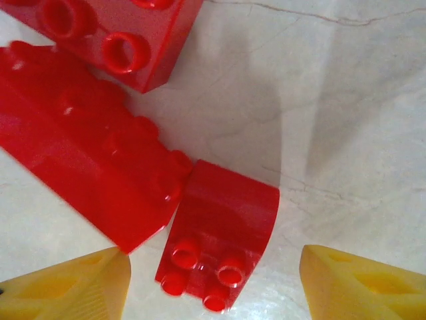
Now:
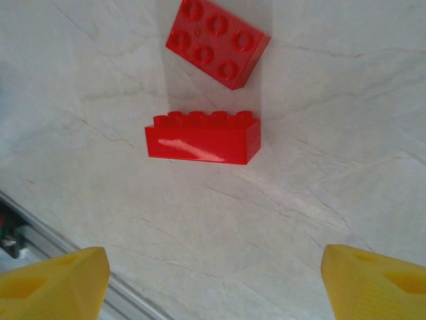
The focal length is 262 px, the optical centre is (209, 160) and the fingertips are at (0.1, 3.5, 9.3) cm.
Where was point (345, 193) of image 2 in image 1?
[338, 241]
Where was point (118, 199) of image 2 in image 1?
out of view
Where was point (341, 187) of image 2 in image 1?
[332, 232]
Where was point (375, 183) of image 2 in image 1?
[384, 226]
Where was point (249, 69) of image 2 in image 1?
[173, 46]
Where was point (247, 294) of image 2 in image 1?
out of view
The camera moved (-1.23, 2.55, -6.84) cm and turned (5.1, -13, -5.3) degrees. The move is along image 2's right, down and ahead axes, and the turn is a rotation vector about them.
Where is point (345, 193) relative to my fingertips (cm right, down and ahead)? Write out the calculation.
In image 1: (338, 241)
Lens distortion: small
Without the rotation = (338, 241) rotated by (-5.1, 13, 5.3) degrees = (418, 300)
Shift in y = 300 - 193 = 107 px
Pixels from centre = 300 - 160 = 140 px
Depth = (focal length * move down - pixels from centre * move ahead) / shift = (262 * 2.55 - 140 * (-6.84)) / 107 = (668.1 - (-957.6)) / 107 = 1625.7 / 107 = 15.2 cm
Right of the camera = (x - centre x) * depth / focal length = (345 - 209) * 15.2 / 262 = 7.9 cm
Down from the camera = (y - centre y) * depth / focal length = (193 - 160) * 15.2 / 262 = 1.9 cm
From the fingertips = (right, down, depth) - fingertips = (7.9, 1.9, 15.2) - (0.1, 3.5, 9.3) = (7.8, -1.6, 5.9) cm
Between the fingers? no
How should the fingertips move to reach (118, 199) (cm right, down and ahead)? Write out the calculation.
In image 1: out of view, so can't triangulate
Depth by eye: about 23.4 cm
Right of the camera = (x - centre x) * depth / focal length = (118 - 209) * 23.4 / 262 = -8.1 cm
Down from the camera = (y - centre y) * depth / focal length = (199 - 160) * 23.4 / 262 = 3.5 cm
From the fingertips = (right, down, depth) - fingertips = (-8.1, 3.5, 23.4) - (0.1, 3.5, 9.3) = (-8.2, 0.0, 14.1) cm
Between the fingers? no
